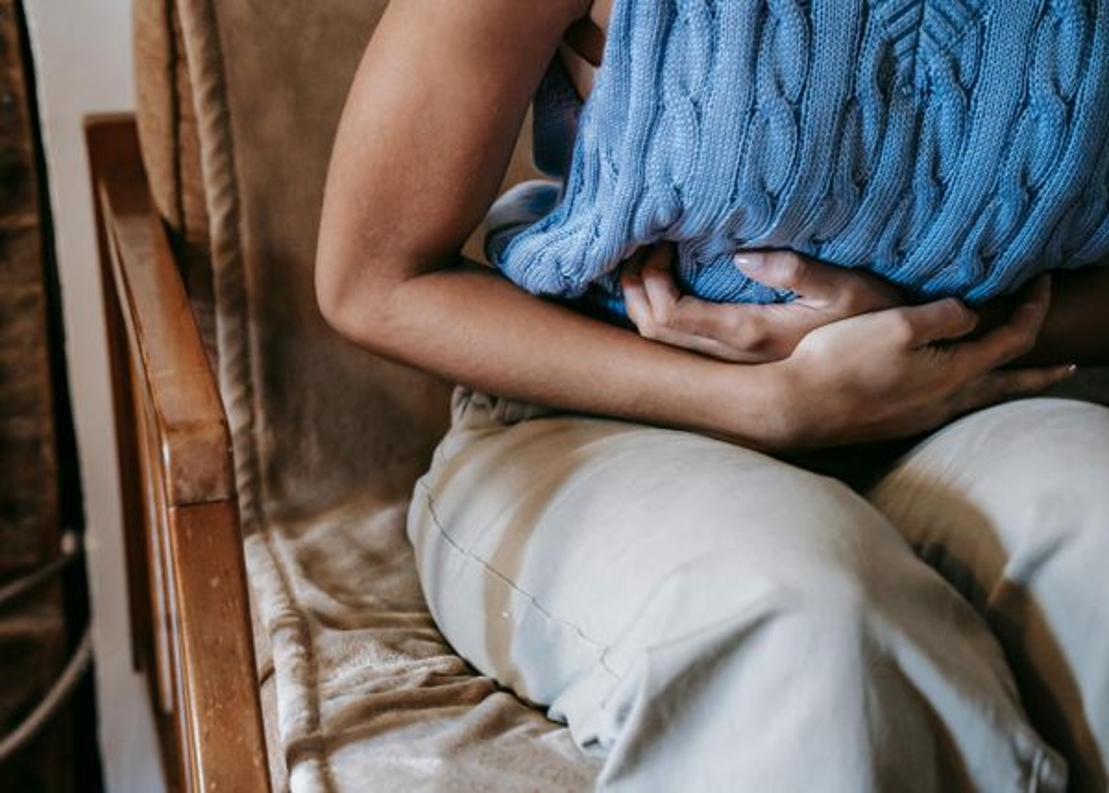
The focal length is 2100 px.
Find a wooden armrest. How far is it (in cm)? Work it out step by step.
Location: (159, 326)
Edge pixels: (100, 119), (211, 500)
Size in the image = √((211 - 100)² + (500 - 119)²) = 397 px
Real size ≈ 22.0 cm
Distance from the camera = focal length · real size / size in the image = 2100 · 22.0 / 397 = 116.4 cm
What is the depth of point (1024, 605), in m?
1.040
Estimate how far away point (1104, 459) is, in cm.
106.0
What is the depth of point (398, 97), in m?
1.134
